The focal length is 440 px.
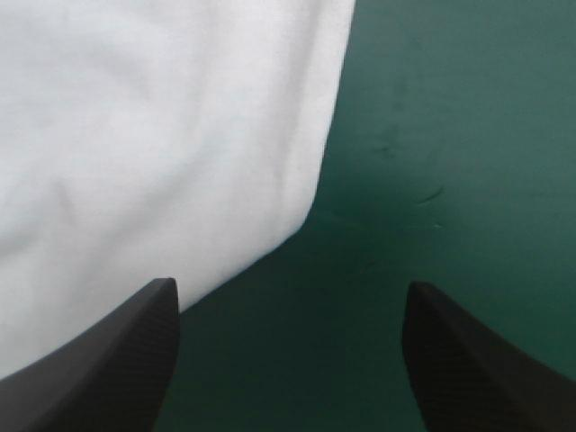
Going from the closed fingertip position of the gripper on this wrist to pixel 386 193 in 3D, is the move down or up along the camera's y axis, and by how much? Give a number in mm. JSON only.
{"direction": "up", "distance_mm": 33}

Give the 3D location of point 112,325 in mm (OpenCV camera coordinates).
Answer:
(-36, 27, 92)

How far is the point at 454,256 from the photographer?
0.494 feet

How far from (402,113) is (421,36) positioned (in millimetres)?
23

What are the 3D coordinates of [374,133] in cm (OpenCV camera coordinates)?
(2.8, -2.0, 14.3)

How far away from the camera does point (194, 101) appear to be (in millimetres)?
141

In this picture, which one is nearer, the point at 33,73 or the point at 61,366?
the point at 61,366

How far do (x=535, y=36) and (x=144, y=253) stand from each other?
0.141 meters

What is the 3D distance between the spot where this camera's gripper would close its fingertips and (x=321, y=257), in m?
0.034

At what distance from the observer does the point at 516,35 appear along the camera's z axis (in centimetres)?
13.5

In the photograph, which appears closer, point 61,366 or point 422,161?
point 61,366

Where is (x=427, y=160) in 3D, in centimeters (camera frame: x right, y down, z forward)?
(4.5, -1.1, 14.4)

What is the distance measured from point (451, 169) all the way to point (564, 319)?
0.066 m

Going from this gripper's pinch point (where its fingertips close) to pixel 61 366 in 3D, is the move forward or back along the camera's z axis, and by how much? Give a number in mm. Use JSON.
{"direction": "back", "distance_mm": 46}

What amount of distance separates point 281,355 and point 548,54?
132 mm

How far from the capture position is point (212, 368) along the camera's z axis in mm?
163

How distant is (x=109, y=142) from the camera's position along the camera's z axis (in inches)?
5.74

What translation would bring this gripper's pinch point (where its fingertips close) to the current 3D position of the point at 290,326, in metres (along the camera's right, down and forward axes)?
(0.000, 0.014, 0.036)

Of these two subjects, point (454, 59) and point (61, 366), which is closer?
point (61, 366)

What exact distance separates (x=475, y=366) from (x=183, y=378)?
11.6 cm

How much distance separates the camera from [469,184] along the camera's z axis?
0.476 ft

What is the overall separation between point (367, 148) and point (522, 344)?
0.288 ft

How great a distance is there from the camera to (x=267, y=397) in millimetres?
165

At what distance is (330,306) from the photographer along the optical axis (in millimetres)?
156

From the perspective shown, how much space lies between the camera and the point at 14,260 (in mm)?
154
